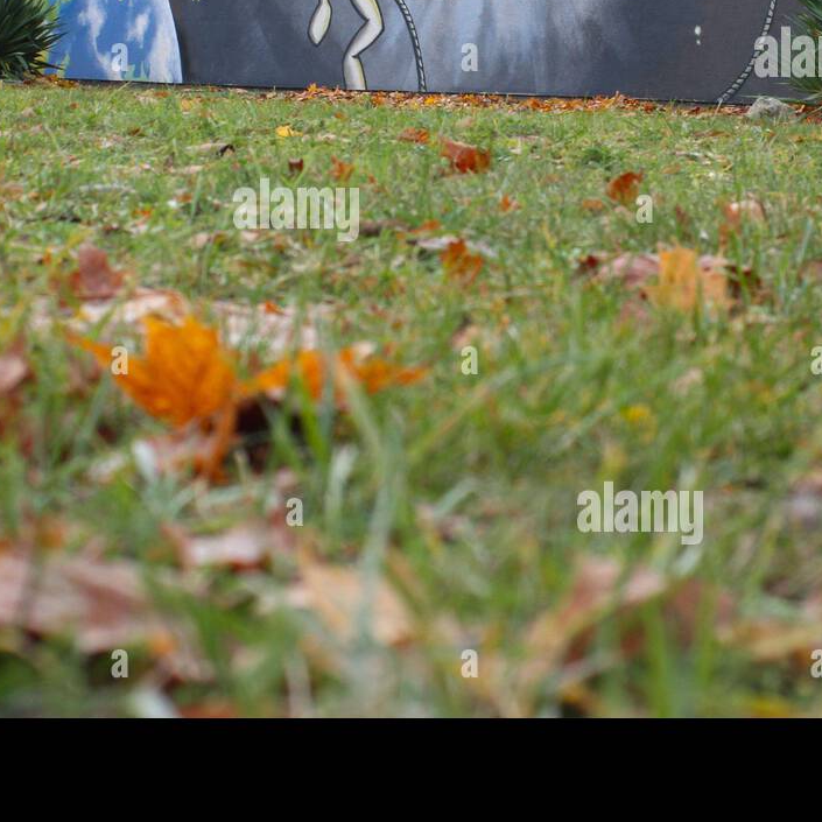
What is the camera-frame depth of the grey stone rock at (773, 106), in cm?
926.6
